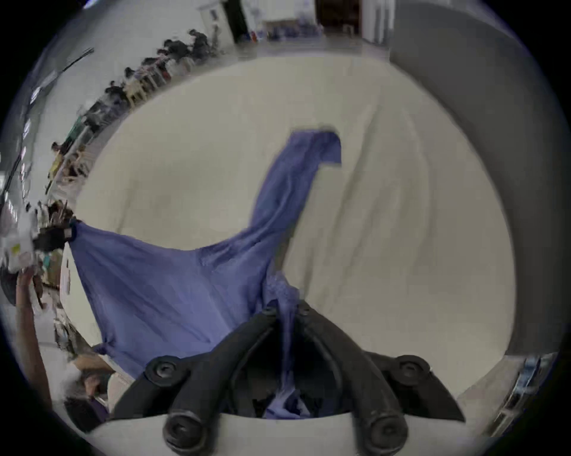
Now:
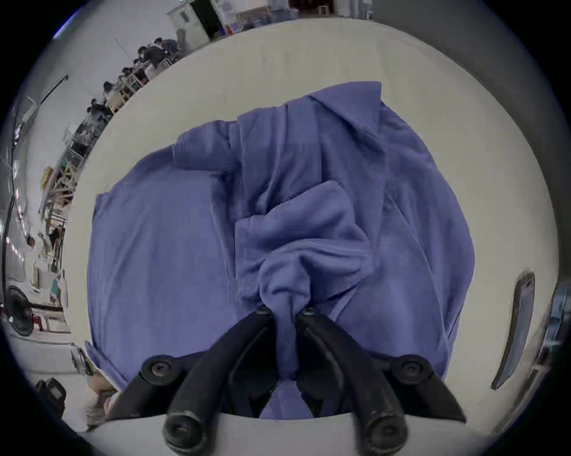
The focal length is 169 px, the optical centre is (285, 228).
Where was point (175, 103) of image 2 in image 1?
[183, 162]
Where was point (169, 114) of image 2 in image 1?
[178, 175]
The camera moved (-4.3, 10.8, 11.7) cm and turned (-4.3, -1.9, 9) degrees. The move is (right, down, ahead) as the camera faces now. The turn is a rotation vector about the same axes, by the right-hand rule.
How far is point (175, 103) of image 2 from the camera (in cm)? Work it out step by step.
Match in image 1: (183, 162)
Lens distortion: too large to triangulate
Depth ≈ 23.4 cm
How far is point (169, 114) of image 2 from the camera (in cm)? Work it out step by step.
Match in image 1: (178, 175)
Lens distortion: too large to triangulate
Depth ≈ 22.5 cm
